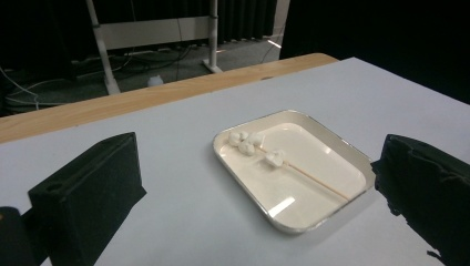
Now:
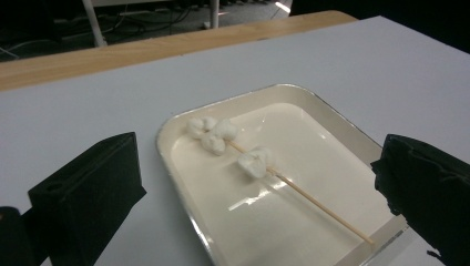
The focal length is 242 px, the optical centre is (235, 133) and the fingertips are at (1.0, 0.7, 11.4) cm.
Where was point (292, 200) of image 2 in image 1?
[300, 180]
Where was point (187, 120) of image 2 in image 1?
[229, 134]
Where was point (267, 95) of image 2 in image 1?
[278, 118]
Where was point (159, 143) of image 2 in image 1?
[215, 148]
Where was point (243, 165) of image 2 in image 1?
[269, 159]
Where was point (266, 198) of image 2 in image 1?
[284, 179]
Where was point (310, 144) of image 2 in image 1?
[308, 148]
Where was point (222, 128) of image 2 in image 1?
[252, 137]
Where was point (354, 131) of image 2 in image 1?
[338, 140]
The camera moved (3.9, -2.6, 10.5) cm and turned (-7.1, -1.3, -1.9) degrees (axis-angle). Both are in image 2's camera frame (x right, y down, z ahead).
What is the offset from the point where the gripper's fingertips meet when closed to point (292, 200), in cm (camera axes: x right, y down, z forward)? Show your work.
Same point in image 1: (300, 180)
Lens distortion: small
With the camera's turn undone = (300, 180) rotated by (7.1, 1.3, 1.9) degrees = (304, 152)
Shift in y = 152 - 200 = -48 px
Pixels from centre = 152 - 133 = 19 px
Depth = (focal length × move down - pixels from centre × move ahead) / shift = (242 × (-2.6) - 19 × 10.5) / (-48) = (-629.2 - 199.5) / (-48) = -828.7 / (-48) = 17.3 cm
Right of the camera = (x - centre x) × depth / focal length = (292 - 235) × 17.3 / 242 = 4.1 cm
Down from the camera = (y - centre y) × depth / focal length = (200 - 133) × 17.3 / 242 = 4.8 cm
From the fingertips = (right, down, depth) - fingertips = (4.1, 4.8, 17.3) - (1.0, 0.7, 11.4) = (3.1, 4.1, 5.9) cm
Would closing now pinch that exact spot? no
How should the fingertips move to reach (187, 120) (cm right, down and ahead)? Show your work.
Same point in image 1: (229, 134)
Lens distortion: small
With the camera's turn undone = (229, 134) rotated by (7.1, 1.3, 1.9) degrees = (235, 104)
Shift in x = 235 - 187 = 48 px
Pixels from centre = 235 - 235 = 0 px
Depth = (focal length × move right - pixels from centre × move ahead) / shift = (242 × 3.9 - 0 × 10.5) / 48 = (943.8 - 0) / 48 = 943.8 / 48 = 19.7 cm
Right of the camera = (x - centre x) × depth / focal length = (187 - 235) × 19.7 / 242 = -3.9 cm
Down from the camera = (y - centre y) × depth / focal length = (120 - 133) × 19.7 / 242 = -1.1 cm
From the fingertips = (right, down, depth) - fingertips = (-3.9, -1.1, 19.7) - (1.0, 0.7, 11.4) = (-4.9, -1.8, 8.3) cm
Would closing now pinch that exact spot? no
